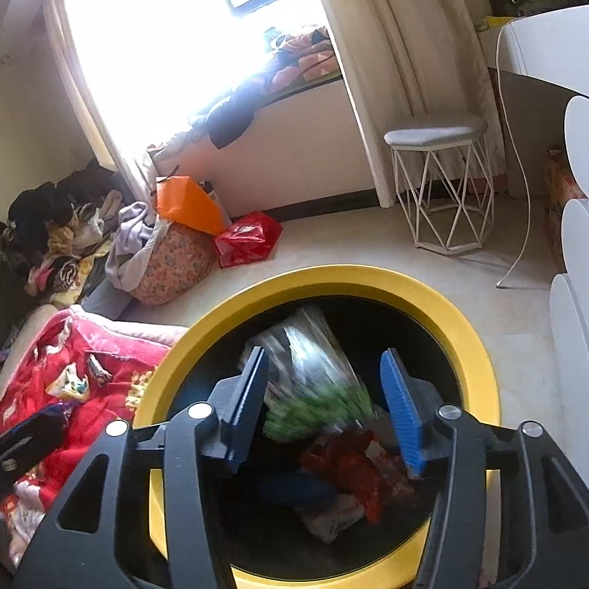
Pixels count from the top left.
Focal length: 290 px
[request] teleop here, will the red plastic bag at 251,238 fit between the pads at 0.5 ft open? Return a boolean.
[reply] false
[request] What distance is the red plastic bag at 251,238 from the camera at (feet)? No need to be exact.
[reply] That's 5 ft.
